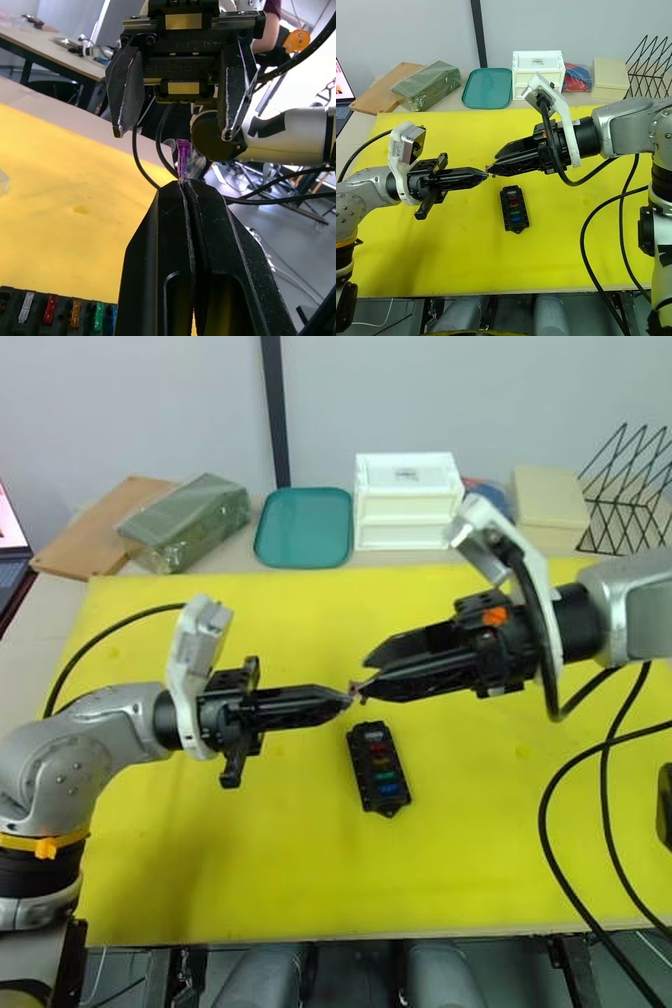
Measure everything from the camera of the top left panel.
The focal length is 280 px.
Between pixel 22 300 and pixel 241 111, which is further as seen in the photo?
pixel 22 300

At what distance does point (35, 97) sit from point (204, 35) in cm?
66.5

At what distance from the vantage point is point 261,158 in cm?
33.5

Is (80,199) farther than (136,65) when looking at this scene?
Yes

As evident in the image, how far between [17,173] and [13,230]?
0.335 ft

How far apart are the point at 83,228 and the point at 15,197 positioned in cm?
8.1

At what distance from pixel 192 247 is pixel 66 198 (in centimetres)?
30.1

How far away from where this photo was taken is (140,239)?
0.07 meters

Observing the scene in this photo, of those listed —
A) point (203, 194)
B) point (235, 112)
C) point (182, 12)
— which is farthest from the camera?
point (182, 12)

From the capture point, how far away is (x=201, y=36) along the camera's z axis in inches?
6.11

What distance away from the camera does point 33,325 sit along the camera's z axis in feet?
0.56

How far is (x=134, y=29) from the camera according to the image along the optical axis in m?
0.15

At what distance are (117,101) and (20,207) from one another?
224 millimetres

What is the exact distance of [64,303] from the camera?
7.49 inches

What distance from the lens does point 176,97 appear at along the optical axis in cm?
17.8

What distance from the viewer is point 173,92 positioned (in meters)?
0.17

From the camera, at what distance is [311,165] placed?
320mm

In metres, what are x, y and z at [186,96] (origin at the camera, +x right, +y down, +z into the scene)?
(0.012, -0.046, 0.178)

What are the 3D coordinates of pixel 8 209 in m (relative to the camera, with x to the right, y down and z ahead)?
(-0.164, 0.043, 0.276)

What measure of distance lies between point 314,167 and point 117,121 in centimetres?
28.2

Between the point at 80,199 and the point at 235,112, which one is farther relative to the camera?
the point at 80,199

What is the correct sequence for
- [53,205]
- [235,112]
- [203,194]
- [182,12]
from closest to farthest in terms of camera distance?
[203,194], [235,112], [182,12], [53,205]

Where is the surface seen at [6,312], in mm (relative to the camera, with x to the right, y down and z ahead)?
(-102, 92, 169)
